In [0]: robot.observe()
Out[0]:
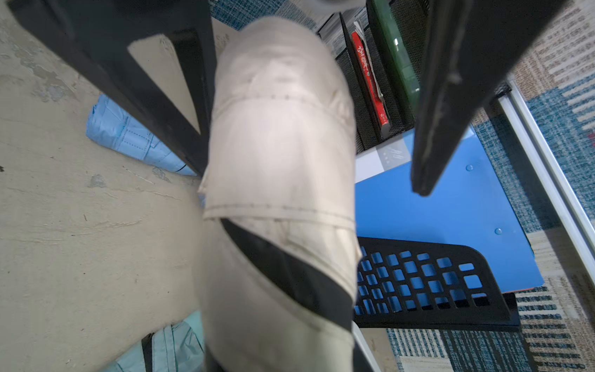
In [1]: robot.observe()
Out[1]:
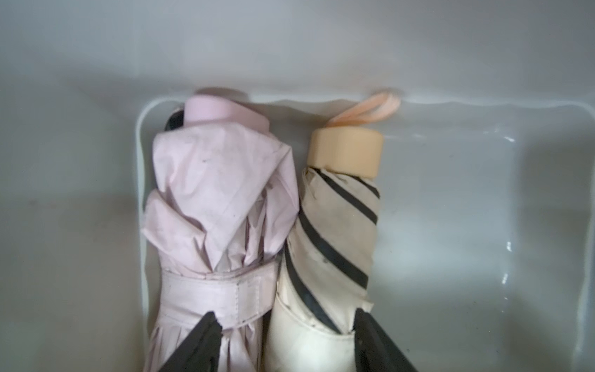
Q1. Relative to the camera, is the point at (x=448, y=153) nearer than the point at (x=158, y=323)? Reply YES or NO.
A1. NO

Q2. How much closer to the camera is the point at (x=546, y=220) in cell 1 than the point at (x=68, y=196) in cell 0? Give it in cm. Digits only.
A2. 6.0

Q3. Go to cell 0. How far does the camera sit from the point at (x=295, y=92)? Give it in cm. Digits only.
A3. 6.7

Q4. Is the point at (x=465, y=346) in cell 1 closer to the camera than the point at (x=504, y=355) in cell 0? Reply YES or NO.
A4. YES

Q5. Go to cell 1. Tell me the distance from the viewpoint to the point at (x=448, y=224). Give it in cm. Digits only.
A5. 18.2

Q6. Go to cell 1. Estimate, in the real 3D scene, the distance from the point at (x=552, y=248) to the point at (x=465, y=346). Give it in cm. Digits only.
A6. 9.5

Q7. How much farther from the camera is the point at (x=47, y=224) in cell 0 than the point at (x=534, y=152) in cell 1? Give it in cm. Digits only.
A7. 4.5

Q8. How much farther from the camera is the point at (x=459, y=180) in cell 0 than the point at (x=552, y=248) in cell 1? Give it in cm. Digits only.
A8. 16.4

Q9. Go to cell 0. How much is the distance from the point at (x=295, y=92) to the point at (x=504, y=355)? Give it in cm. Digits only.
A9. 67.4

